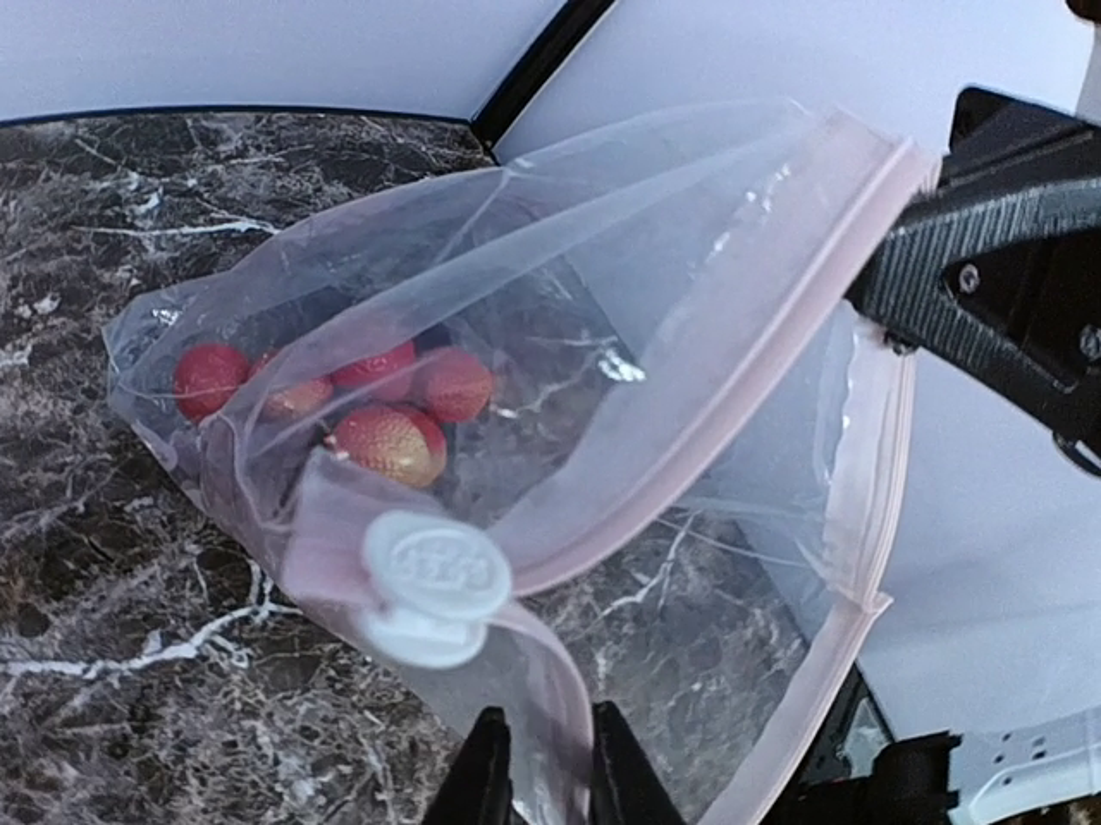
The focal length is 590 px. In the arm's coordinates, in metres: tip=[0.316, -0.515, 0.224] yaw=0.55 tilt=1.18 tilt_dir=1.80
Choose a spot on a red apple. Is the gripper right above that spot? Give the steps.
Red apple: at (212, 370)
Going straight down, the gripper lands at: (283, 752)
Gap right in the picture ≈ -0.081 m
Gap up in the picture ≈ 0.172 m
Picture right, in the arm's axes = (cos(yaw), sin(yaw)) = (cos(0.55), sin(0.55)) = (0.853, 0.523)
Picture up, in the arm's axes = (-sin(yaw), cos(yaw)) = (-0.523, 0.853)
Move = gap right × picture right + gap up × picture up = -0.081 × (0.853, 0.523) + 0.172 × (-0.523, 0.853) = (-0.159, 0.104) m
Goal = tip + move = (0.316, -0.515) + (-0.159, 0.104) = (0.157, -0.411) m
Distance to move = √((-0.159)² + 0.104²) = 0.190 m
Lined up (within 0.02 m)? 0.190 ≥ 0.02, so no
